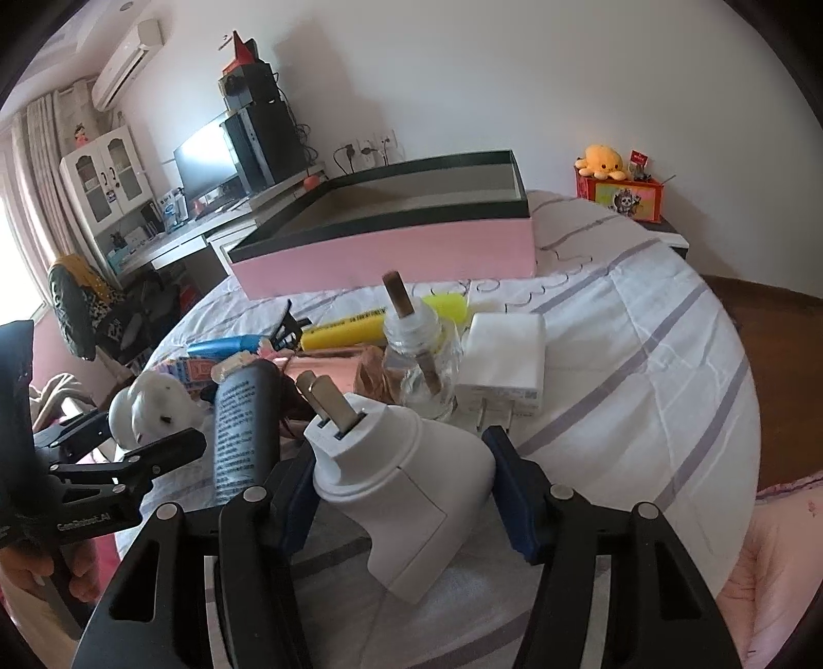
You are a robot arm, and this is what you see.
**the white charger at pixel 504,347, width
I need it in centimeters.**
4 cm.

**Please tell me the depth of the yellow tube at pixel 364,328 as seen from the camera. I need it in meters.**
0.19 m.

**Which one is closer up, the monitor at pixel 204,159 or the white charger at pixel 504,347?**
The white charger.

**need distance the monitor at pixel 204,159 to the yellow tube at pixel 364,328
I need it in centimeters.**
172 cm.

